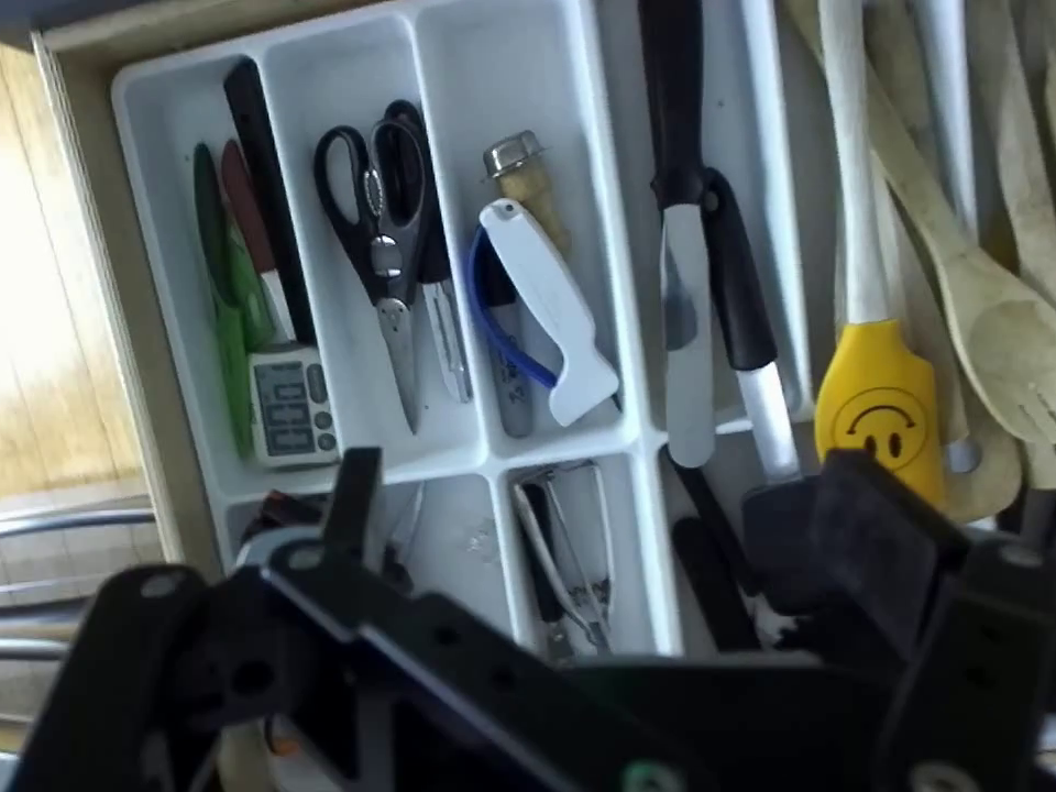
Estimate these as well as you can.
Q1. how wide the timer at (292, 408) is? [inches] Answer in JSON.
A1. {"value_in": 2.2}

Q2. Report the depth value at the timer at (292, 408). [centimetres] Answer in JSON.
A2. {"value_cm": 54.5}

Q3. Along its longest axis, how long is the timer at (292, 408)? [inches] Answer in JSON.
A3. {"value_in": 3.3}

